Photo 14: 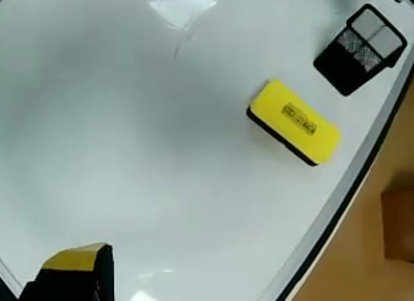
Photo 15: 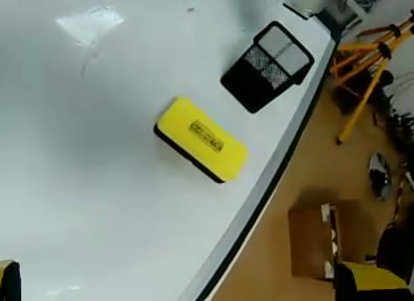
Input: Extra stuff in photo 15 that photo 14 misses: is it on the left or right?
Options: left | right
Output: right
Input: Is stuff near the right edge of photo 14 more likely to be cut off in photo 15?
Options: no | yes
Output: no
